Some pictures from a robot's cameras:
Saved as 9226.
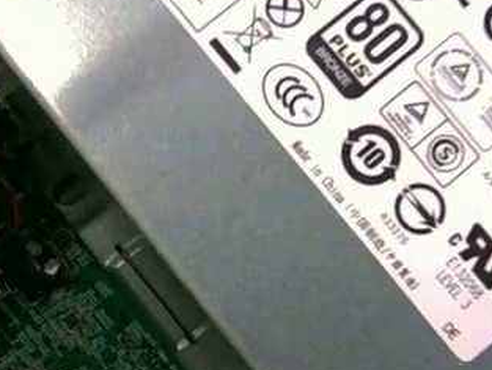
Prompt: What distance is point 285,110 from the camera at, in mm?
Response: 73

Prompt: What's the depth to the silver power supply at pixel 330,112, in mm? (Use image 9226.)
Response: 74

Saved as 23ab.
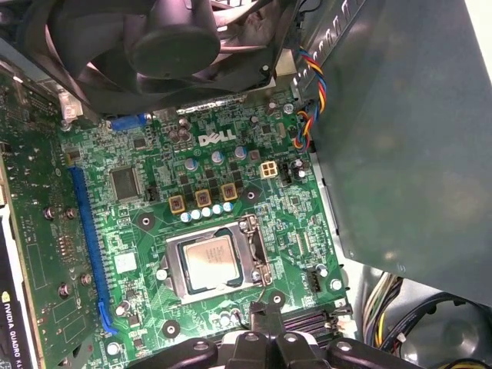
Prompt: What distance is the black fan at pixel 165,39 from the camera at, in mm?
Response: 109

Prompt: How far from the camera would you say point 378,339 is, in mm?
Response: 208

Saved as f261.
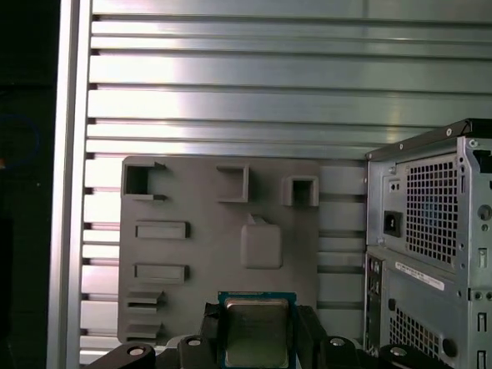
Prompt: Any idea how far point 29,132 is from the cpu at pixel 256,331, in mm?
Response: 1385

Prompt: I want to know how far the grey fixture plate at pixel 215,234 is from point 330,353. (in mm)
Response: 269

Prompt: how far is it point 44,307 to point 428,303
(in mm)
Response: 1365

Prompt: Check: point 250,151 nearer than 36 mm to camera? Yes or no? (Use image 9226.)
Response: No

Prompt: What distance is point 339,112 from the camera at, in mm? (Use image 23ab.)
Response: 181

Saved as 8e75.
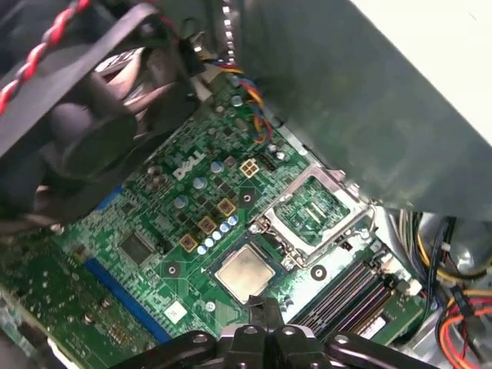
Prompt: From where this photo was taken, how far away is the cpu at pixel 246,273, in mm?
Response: 215

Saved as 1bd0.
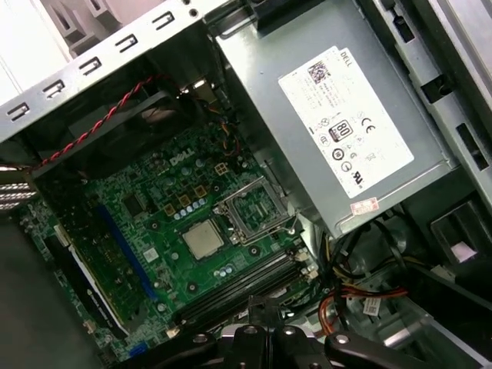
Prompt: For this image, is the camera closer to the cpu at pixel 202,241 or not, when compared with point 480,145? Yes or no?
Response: No

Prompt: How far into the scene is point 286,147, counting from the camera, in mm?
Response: 170

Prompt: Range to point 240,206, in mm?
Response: 314

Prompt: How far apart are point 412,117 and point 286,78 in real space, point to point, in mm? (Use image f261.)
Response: 148

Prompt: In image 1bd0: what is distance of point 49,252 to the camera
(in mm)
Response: 317

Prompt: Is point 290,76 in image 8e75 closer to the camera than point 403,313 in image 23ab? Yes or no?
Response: Yes

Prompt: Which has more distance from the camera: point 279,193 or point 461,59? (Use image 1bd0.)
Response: point 279,193

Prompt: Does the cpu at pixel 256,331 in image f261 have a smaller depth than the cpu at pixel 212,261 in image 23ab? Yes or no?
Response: Yes

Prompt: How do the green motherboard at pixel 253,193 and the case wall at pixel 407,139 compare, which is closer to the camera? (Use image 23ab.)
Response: case wall

